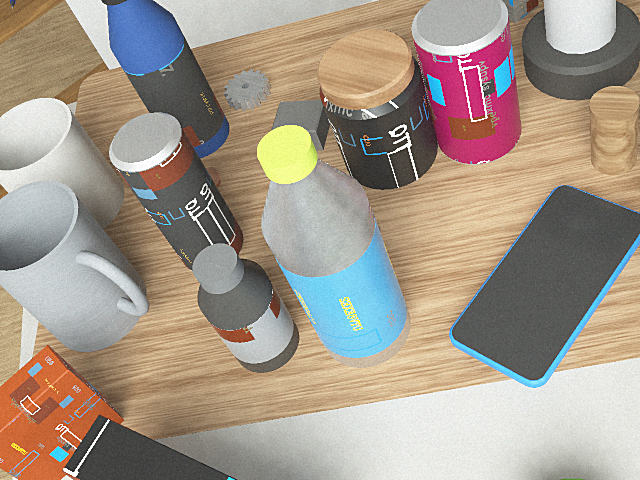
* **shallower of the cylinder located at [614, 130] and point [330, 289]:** Point [330, 289]
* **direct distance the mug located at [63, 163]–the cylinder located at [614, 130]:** 41 centimetres
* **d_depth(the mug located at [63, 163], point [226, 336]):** 10 centimetres
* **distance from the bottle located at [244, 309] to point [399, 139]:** 18 centimetres
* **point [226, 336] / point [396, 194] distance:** 19 centimetres
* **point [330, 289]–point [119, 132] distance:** 20 centimetres
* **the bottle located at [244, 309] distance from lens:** 54 centimetres
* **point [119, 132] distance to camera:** 58 centimetres
